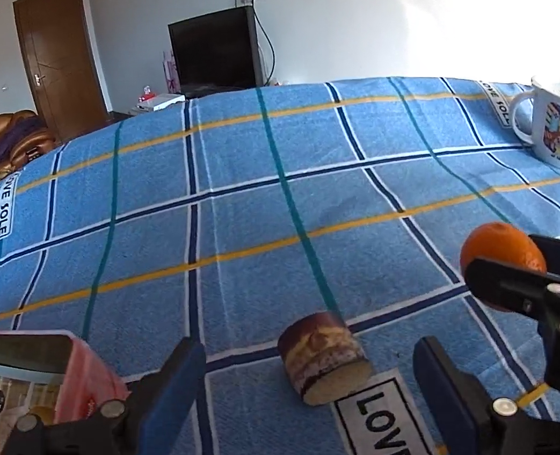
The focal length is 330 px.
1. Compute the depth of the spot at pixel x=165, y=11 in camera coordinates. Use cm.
Maybe 192.2 cm.
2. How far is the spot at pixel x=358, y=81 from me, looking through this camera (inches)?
I'd estimate 13.5 in.
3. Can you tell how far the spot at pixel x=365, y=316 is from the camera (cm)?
The camera is 16.7 cm from the spot at pixel x=365, y=316.
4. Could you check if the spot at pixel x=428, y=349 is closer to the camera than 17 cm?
yes
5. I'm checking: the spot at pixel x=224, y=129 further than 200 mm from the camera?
yes
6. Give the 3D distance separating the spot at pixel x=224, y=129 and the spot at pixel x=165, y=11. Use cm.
approx 234.7 cm
